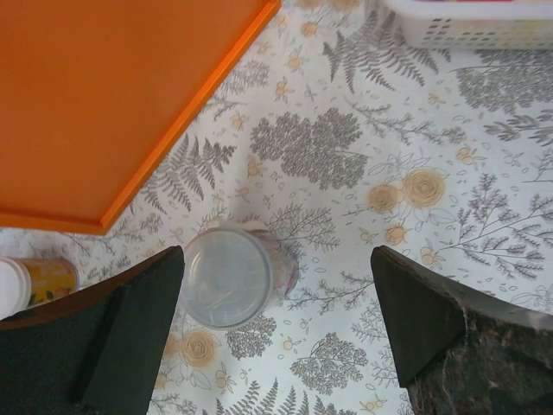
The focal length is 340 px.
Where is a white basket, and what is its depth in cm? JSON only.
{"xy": [442, 25], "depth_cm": 29.0}
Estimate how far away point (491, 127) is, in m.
0.33
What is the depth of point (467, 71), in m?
0.35
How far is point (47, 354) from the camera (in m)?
0.06
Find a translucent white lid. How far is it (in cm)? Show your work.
Position in the image: (227, 280)
Edge pixels: (222, 328), (233, 230)
Size in the image = √((233 - 222)² + (328 - 230)²) = 99 px
Physical size ≈ 6.2 cm
Depth = focal length · physical size / size in the image = 340 · 6.2 / 99 = 21.3 cm
